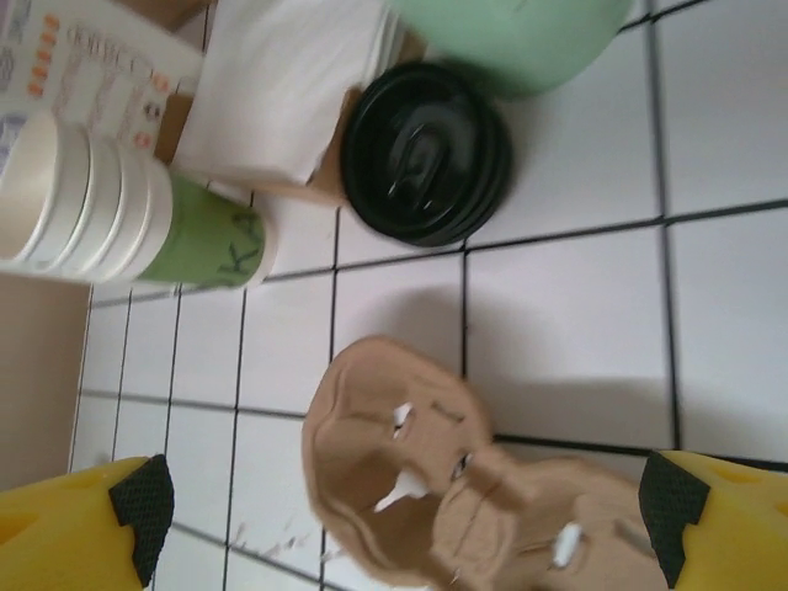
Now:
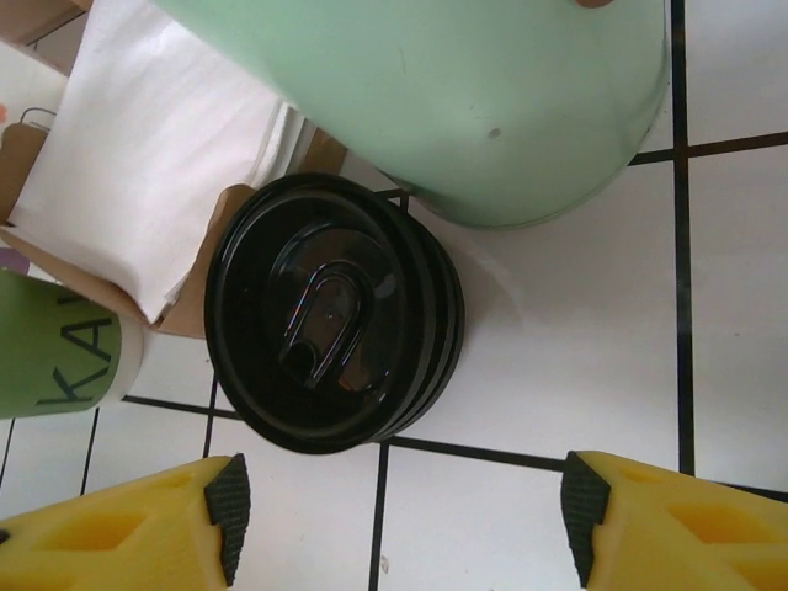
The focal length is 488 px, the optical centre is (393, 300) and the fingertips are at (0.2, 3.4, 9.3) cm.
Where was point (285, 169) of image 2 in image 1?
[384, 69]
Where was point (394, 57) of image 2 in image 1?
out of view
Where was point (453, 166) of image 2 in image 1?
[498, 38]
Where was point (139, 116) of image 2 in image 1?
[268, 67]
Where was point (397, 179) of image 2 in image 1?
[460, 63]
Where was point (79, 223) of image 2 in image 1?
[230, 151]
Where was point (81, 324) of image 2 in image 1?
[243, 217]
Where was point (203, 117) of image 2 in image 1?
[319, 55]
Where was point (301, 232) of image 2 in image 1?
[399, 111]
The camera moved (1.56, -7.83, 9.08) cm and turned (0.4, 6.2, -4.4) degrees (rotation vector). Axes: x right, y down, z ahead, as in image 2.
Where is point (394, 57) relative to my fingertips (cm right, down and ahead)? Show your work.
In image 1: out of view, so can't triangulate
Depth ≈ 9.7 cm
Right of the camera = (x − centre x) × depth / focal length = (394 − 393) × 9.7 / 488 = 0.0 cm
Down from the camera = (y − centre y) × depth / focal length = (57 − 300) × 9.7 / 488 = -4.8 cm
Offset = (right, down, depth) − fingertips = (0.0, -4.8, 9.7) − (0.2, 3.4, 9.3) = (-0.2, -8.2, 0.4) cm
Between the fingers? no
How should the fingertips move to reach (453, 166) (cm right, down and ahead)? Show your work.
In image 1: (498, 38)
Lens distortion: small
Without the rotation = (498, 38) rotated by (-0.4, -6.2, 4.4) degrees = (463, 54)
Parallax in y = 54 − 166 = -112 px
Pixels from centre = 54 − 300 = -246 px
Depth = (focal length × move down − pixels from centre × move ahead) / parallax = (488 × (-7.83) − (-246) × 9.08) / (-112) = (-3821.04 − (-2233.68)) / (-112) = -1587.36 / (-112) = 14.2 cm
Right of the camera = (x − centre x) × depth / focal length = (453 − 393) × 14.2 / 488 = 1.7 cm
Down from the camera = (y − centre y) × depth / focal length = (166 − 300) × 14.2 / 488 = -3.9 cm
Offset = (right, down, depth) − fingertips = (1.7, -3.9, 14.2) − (0.2, 3.4, 9.3) = (1.5, -7.3, 4.9) cm
Between the fingers? no
